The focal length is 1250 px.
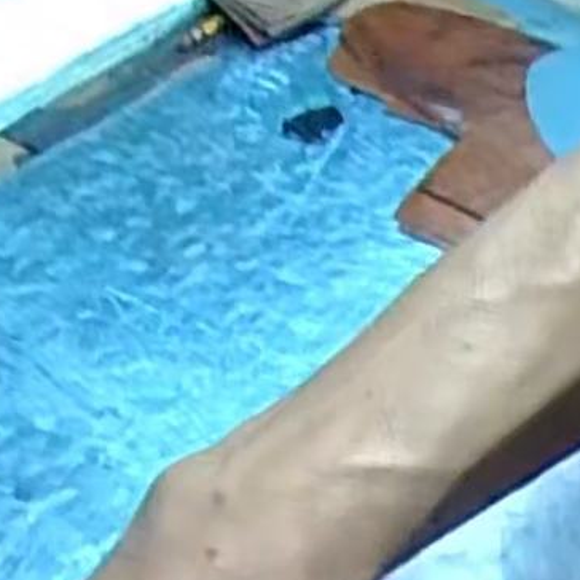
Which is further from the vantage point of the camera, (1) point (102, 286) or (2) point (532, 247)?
(1) point (102, 286)

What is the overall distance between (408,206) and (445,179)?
0.026 meters

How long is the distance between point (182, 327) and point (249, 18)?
0.807 feet

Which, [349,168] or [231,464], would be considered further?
[349,168]

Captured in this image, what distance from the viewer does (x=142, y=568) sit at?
0.297 meters

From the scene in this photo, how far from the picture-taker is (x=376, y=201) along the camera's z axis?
62.4 cm

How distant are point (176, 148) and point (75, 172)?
5.4 centimetres

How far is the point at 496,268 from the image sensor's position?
0.308 m

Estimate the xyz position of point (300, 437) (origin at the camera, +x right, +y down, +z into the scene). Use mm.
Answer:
(3, 36, 303)

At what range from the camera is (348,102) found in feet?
2.256

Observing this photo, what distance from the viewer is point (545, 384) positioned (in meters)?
0.296

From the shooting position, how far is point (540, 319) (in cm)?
29.9

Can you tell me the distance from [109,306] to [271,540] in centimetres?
27.2

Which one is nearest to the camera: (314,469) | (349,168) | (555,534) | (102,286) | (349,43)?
(314,469)

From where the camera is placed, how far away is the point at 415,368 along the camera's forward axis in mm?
303

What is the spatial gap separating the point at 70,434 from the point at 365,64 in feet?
0.993

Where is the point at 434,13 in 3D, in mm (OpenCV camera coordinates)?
(87, -166, 750)

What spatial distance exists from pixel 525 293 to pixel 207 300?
27.2 centimetres

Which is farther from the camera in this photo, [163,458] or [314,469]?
[163,458]

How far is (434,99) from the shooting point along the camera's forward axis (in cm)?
67.8

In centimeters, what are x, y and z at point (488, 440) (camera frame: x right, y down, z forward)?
(4.7, 3.6, 29.5)

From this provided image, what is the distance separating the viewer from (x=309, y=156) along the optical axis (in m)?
0.646

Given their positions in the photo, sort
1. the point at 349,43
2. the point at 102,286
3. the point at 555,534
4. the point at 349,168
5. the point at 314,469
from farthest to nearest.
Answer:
the point at 349,43
the point at 349,168
the point at 102,286
the point at 555,534
the point at 314,469
